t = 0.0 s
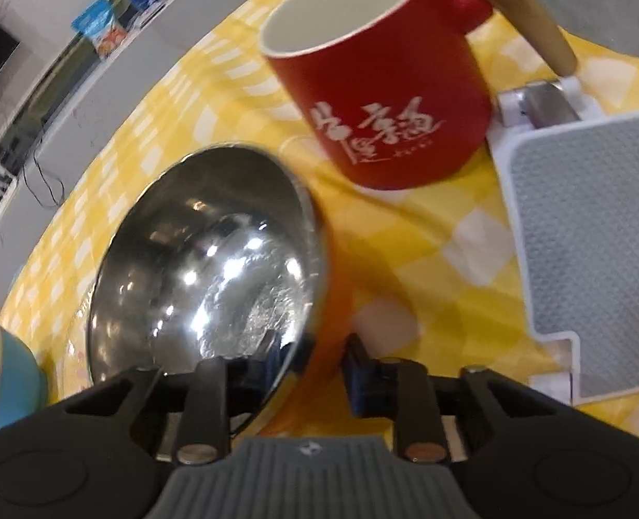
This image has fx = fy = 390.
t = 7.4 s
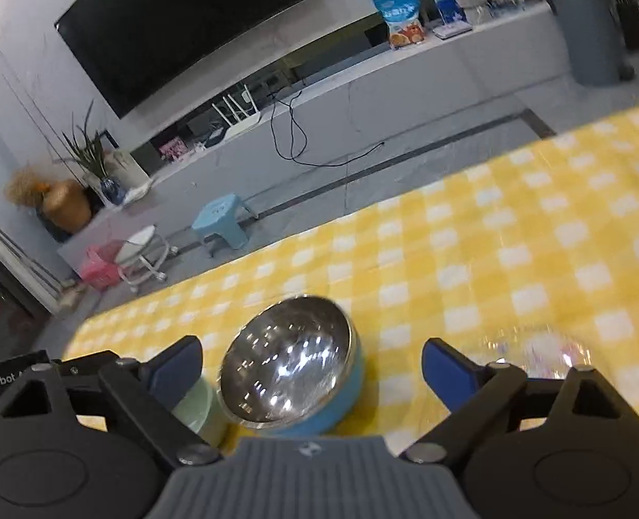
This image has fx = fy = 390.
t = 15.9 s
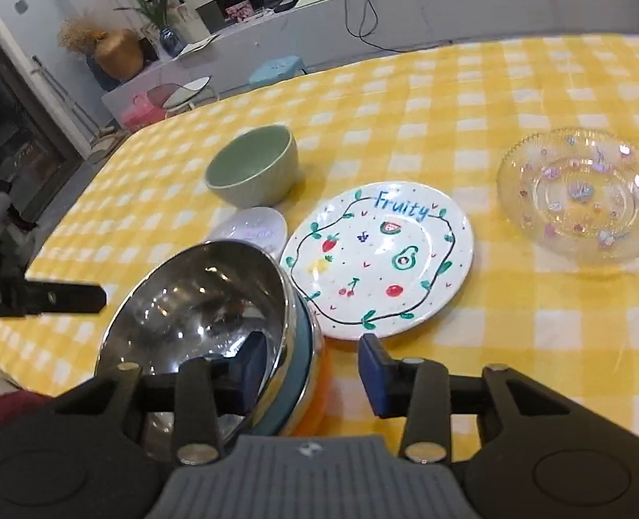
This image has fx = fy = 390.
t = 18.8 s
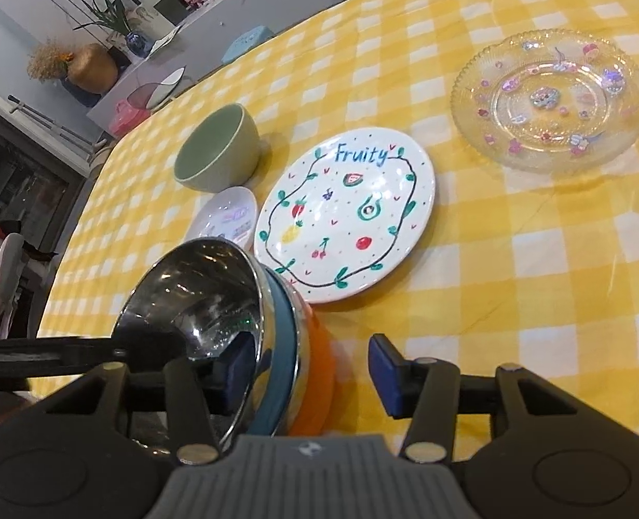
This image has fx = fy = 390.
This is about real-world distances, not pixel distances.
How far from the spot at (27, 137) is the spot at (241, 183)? about 2.628 m
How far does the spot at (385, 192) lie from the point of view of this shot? about 0.261 m
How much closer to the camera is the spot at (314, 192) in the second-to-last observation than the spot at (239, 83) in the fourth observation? 0.142 m
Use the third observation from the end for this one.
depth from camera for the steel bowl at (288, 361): about 0.333 m
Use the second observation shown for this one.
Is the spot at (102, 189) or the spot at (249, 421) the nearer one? the spot at (249, 421)
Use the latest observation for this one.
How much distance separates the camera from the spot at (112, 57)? about 1.969 m
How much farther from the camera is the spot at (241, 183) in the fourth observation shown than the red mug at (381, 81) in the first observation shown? 0.236 m
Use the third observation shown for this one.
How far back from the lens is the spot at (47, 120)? about 2.071 m
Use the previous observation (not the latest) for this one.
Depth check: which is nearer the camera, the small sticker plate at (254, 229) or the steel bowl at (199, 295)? the steel bowl
